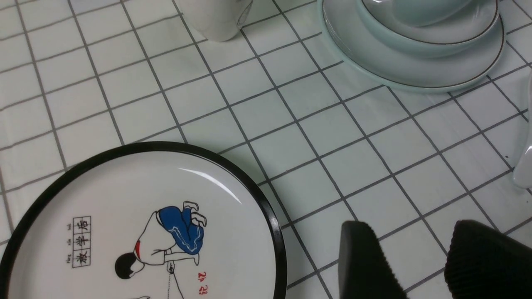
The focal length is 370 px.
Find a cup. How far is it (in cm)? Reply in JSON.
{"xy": [217, 17], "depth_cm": 32.7}
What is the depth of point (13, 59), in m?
0.356
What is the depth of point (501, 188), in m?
0.317
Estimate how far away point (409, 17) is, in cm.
34.9
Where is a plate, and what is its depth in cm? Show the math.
Pixel: (152, 224)
Edges: (20, 220), (276, 220)
Apparent size = 276 - 20 = 256 px
Actual size ≈ 18.2 cm
Depth = focal length * actual size / apparent size = 370 * 18.2 / 256 = 26.3 cm
